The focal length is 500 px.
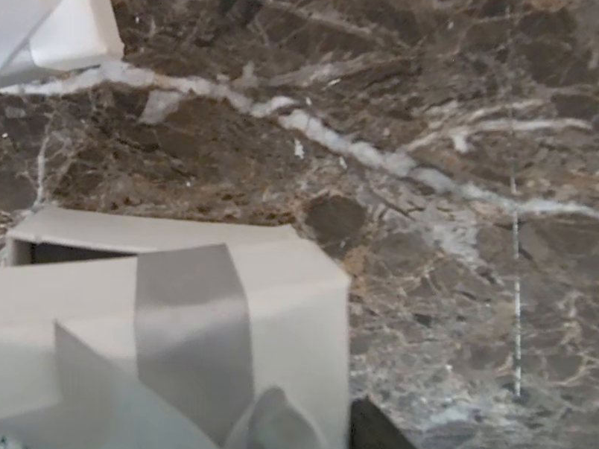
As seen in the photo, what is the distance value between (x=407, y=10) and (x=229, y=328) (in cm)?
10.1

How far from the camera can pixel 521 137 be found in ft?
0.51

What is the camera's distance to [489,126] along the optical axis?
155mm

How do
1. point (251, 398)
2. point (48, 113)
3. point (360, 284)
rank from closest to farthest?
point (251, 398) → point (48, 113) → point (360, 284)

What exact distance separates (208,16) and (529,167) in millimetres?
96

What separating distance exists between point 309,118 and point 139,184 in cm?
5.2

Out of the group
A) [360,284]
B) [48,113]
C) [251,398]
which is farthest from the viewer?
[360,284]

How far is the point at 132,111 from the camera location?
0.14 m

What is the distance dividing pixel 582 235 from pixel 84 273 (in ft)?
0.45

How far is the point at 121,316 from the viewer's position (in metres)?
0.08

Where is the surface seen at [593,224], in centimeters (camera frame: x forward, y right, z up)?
(16.5, 7.5, 0.2)

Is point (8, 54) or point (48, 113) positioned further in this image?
point (48, 113)

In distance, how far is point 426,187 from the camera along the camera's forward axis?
0.510 feet

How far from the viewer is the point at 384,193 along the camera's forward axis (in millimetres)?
154

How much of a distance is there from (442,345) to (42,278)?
0.12 m

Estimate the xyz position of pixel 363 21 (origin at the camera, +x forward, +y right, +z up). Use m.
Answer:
(0.143, 0.017, 0.052)

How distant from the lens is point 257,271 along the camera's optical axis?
9.7 centimetres

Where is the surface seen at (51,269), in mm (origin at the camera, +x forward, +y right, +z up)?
(94, -50, -9)

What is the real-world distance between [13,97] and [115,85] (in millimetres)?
31

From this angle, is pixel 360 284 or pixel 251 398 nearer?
pixel 251 398

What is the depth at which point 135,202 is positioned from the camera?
142 mm

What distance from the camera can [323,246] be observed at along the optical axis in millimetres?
154

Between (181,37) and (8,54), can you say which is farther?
(181,37)
